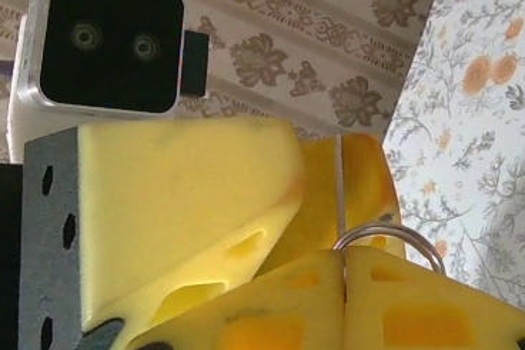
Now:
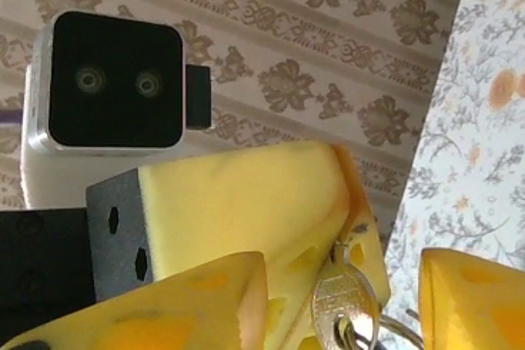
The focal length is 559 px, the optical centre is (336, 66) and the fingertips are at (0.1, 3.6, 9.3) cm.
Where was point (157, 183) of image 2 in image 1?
[96, 146]
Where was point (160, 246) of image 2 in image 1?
[91, 214]
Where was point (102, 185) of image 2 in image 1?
[39, 141]
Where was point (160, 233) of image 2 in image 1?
[93, 201]
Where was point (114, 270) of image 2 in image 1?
[42, 234]
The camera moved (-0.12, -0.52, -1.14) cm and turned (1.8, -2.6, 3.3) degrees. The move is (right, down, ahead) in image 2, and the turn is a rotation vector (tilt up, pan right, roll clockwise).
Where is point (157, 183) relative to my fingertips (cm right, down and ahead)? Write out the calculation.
Match in image 1: (96, 146)
Lens distortion: small
With the camera's turn undone = (96, 146) rotated by (-1.8, 2.6, -3.3) degrees = (130, 175)
Shift in x = 130 - 157 = -27 px
Pixels from centre = 130 - 336 = -206 px
Depth = (focal length × move right - pixels from centre × move ahead) / shift = (559 × (-0.12) - (-206) × (-1.14)) / (-27) = (-67.08 - 234.84) / (-27) = -301.92 / (-27) = 11.2 cm
Right of the camera = (x - centre x) × depth / focal length = (157 - 336) × 11.2 / 559 = -3.6 cm
Down from the camera = (y - centre y) × depth / focal length = (183 - 66) × 11.2 / 559 = 2.3 cm
From the fingertips = (right, down, depth) - fingertips = (-3.6, 2.3, 11.2) - (0.1, 3.6, 9.3) = (-3.7, -1.3, 1.9) cm
Would closing now pinch that exact spot? no
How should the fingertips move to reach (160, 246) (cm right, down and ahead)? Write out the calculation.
Match in image 1: (91, 214)
Lens distortion: small
With the camera's turn undone = (91, 214) rotated by (-1.8, 2.6, -3.3) degrees = (128, 243)
Shift in x = 128 - 160 = -32 px
Pixels from centre = 128 - 336 = -208 px
Depth = (focal length × move right - pixels from centre × move ahead) / shift = (559 × (-0.12) - (-208) × (-1.14)) / (-32) = (-67.08 - 237.12) / (-32) = -304.2 / (-32) = 9.5 cm
Right of the camera = (x - centre x) × depth / focal length = (160 - 336) × 9.5 / 559 = -3.0 cm
Down from the camera = (y - centre y) × depth / focal length = (246 - 66) × 9.5 / 559 = 3.1 cm
From the fingertips = (right, down, depth) - fingertips = (-3.0, 3.1, 9.5) - (0.1, 3.6, 9.3) = (-3.1, -0.5, 0.2) cm
Would closing now pinch that exact spot? maybe
